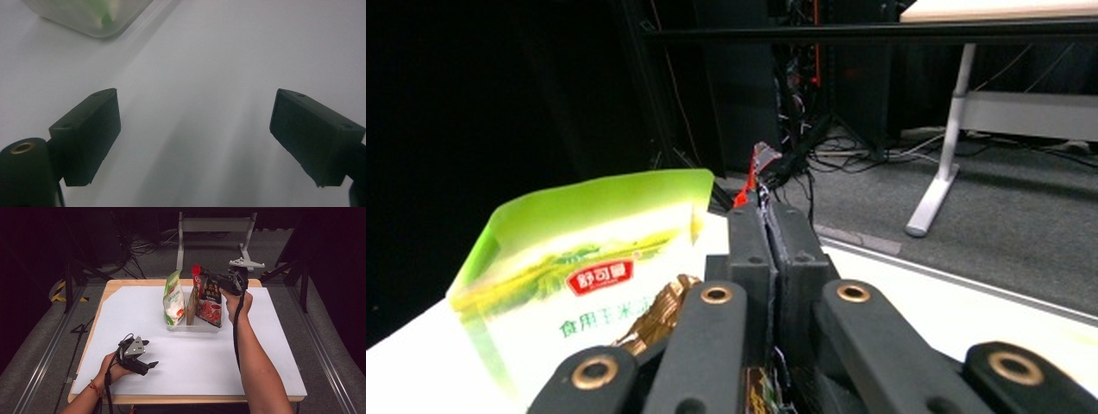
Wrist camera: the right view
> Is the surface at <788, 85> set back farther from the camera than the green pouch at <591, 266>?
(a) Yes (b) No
(a)
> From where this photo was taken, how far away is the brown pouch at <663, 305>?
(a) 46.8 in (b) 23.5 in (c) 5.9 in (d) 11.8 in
(c)
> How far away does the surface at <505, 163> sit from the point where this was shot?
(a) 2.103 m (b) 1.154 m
(b)
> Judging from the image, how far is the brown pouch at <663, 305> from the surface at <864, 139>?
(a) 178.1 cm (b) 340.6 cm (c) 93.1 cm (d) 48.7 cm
(a)
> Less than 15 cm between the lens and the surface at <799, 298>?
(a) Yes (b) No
(a)
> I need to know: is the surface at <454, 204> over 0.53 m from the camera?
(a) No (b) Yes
(b)
